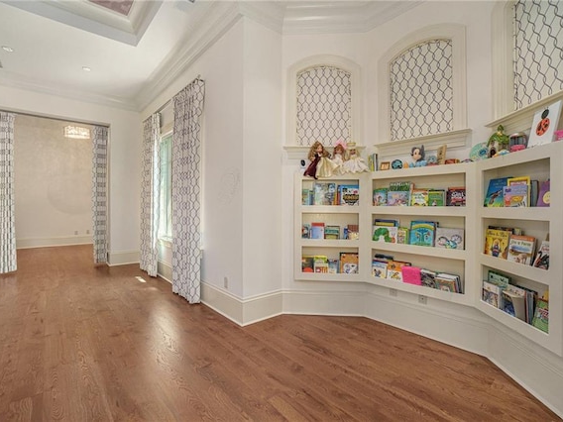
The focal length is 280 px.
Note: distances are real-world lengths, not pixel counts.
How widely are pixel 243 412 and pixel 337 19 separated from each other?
3.62 metres

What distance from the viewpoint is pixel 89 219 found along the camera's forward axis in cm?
855

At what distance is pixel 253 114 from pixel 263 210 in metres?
1.01

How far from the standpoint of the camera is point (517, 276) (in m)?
2.00

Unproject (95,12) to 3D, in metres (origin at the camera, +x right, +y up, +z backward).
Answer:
(-2.22, 2.38, -3.38)

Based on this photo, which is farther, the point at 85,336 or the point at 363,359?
the point at 85,336

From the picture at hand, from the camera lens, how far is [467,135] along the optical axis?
2.33 m

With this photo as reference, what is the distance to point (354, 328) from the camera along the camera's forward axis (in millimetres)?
2722

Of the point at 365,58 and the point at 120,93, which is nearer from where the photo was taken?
the point at 365,58

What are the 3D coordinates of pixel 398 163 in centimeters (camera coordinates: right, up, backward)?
(117, 47, -272)

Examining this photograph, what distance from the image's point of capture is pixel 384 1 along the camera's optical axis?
2757mm

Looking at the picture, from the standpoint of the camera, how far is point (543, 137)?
172cm

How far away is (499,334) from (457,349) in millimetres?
376

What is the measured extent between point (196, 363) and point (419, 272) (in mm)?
2084

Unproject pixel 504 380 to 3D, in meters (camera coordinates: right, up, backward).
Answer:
(1.55, -1.18, -1.88)

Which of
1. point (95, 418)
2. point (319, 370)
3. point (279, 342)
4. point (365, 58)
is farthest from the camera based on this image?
point (365, 58)

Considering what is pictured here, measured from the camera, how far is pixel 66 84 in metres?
5.00

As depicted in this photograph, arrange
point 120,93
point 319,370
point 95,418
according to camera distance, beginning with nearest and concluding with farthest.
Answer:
point 95,418
point 319,370
point 120,93

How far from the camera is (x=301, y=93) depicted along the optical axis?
3161 millimetres

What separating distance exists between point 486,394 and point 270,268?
201cm

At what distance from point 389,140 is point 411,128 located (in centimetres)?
24

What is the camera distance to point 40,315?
313cm

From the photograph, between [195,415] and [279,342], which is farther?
[279,342]
